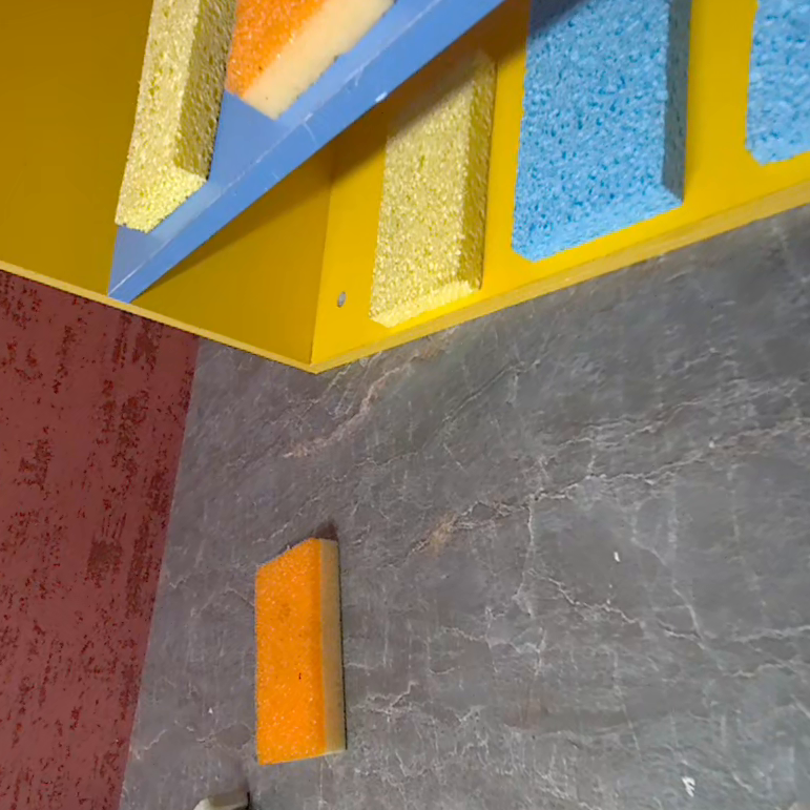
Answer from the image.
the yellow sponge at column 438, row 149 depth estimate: 14.7 inches.
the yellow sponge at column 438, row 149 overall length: 4.5 inches.
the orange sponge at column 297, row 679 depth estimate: 16.2 inches.
